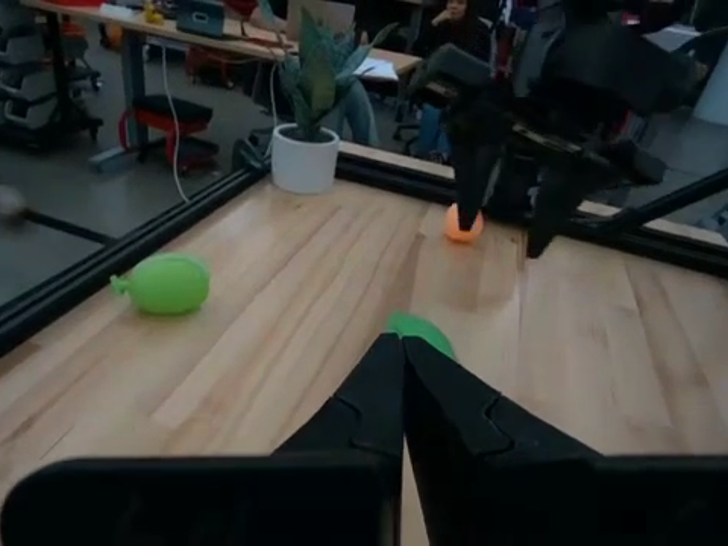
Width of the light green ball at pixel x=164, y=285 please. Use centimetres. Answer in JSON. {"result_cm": 5.3}
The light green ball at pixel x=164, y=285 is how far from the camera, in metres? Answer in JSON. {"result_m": 0.426}
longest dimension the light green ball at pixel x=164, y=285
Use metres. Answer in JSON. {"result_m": 0.082}
